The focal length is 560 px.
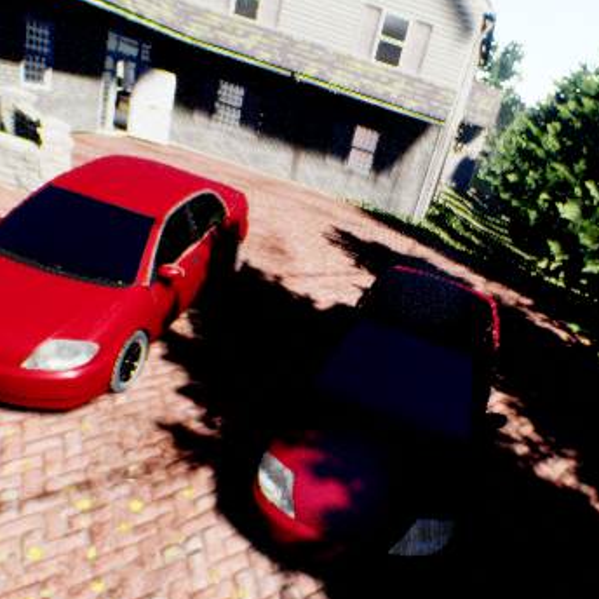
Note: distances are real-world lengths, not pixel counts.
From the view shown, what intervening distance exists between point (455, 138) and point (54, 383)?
28.1 metres

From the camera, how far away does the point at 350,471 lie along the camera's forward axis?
4509 millimetres

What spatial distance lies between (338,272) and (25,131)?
258 inches

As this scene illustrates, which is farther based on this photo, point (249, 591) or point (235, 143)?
point (235, 143)

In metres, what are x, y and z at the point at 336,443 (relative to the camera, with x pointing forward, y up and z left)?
(4.73, -1.26, -0.34)

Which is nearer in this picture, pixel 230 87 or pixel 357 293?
pixel 357 293

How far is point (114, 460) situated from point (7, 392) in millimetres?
1123

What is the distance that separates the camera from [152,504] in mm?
5083

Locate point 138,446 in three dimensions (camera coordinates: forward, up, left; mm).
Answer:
(5682, -1488, 1548)

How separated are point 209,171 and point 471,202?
124ft

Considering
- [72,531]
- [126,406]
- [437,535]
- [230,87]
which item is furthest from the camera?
[230,87]

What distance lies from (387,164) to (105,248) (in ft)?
50.5

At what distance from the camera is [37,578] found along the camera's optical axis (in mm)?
4303

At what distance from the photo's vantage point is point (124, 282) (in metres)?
6.28

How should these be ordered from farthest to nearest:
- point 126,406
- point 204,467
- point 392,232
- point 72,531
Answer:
1. point 392,232
2. point 126,406
3. point 204,467
4. point 72,531

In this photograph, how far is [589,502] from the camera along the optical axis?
236 inches

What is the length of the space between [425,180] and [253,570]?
16.4m

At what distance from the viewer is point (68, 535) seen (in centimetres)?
468

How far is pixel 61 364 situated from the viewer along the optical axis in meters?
5.59

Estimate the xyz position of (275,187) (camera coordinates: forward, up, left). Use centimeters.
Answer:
(1884, 346, 58)

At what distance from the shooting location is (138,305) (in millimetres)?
6219

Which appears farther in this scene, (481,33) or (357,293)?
(481,33)

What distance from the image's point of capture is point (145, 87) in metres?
20.4
